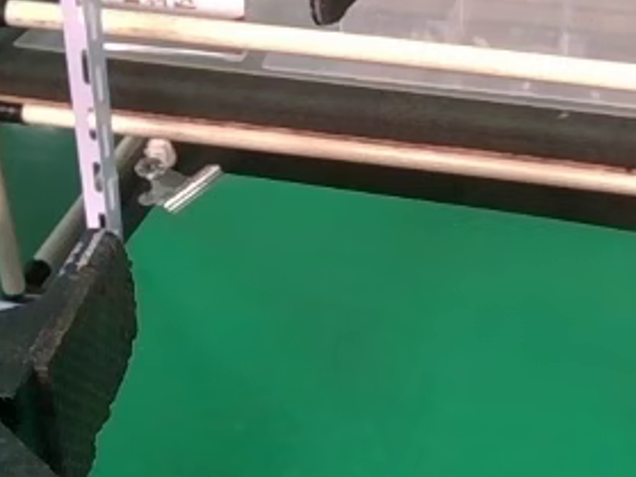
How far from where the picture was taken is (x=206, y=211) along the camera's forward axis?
2.654 ft

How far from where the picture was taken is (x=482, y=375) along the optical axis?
662 mm

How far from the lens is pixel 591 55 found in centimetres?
105.5

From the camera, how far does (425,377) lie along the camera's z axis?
0.660 meters

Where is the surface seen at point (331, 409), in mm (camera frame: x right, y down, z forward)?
(10, 109, 638)

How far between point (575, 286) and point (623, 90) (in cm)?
31.7

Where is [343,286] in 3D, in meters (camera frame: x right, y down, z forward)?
(0.020, 0.035, 0.734)

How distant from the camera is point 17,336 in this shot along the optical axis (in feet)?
0.421

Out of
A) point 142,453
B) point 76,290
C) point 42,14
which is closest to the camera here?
point 76,290

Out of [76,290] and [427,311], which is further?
[427,311]

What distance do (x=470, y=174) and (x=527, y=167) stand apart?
6.1 cm

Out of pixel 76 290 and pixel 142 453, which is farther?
pixel 142 453

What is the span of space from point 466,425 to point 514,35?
591 mm

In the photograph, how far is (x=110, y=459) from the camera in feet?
1.995

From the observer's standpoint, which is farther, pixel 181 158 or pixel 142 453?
pixel 181 158

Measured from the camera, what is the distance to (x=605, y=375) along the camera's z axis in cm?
66.2

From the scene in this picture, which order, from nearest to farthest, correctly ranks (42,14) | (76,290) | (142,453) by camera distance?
(76,290) < (142,453) < (42,14)

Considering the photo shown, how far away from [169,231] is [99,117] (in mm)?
104

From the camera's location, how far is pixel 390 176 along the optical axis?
41.93 inches

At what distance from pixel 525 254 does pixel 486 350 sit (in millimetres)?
117

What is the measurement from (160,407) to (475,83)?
558 millimetres

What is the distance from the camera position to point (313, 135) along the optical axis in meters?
1.068

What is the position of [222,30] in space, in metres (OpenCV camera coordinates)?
(-0.097, -0.216, 1.038)
